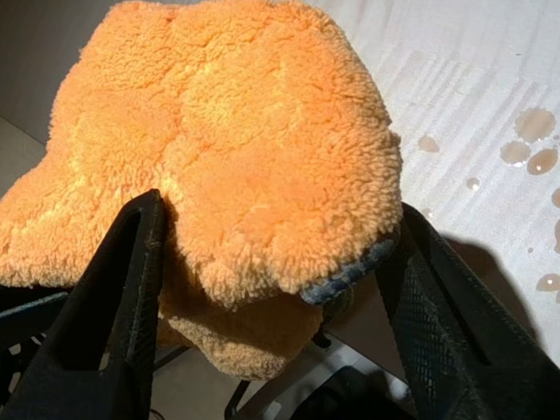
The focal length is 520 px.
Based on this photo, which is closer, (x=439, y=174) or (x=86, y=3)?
(x=439, y=174)

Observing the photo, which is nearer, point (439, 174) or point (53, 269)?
point (53, 269)

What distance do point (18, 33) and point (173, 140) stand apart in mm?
629

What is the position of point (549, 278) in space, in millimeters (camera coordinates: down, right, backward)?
(39, 151, -306)

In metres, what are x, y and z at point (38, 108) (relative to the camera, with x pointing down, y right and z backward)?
(-0.116, -0.279, -0.576)

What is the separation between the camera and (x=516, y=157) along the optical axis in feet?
1.07

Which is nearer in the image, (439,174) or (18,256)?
(18,256)

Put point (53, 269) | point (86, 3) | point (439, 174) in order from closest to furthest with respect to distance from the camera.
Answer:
1. point (53, 269)
2. point (439, 174)
3. point (86, 3)

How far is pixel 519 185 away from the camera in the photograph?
32.4 centimetres

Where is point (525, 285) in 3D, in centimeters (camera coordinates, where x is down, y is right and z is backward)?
(4.4, 14.0, -31.0)

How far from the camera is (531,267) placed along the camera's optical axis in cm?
31.1

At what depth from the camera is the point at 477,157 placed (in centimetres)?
33.8

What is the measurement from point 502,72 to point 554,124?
0.05m

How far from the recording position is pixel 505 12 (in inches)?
13.76

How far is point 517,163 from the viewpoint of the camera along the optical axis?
327mm

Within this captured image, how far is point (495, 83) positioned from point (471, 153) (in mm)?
47

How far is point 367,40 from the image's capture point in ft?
1.29

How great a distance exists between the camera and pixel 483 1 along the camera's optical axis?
35.8 cm

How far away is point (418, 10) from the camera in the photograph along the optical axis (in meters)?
0.38

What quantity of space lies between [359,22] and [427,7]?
0.05 metres

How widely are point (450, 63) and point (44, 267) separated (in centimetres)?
30.7

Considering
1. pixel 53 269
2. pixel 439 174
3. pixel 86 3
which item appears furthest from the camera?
pixel 86 3

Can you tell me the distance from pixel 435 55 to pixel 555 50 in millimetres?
71
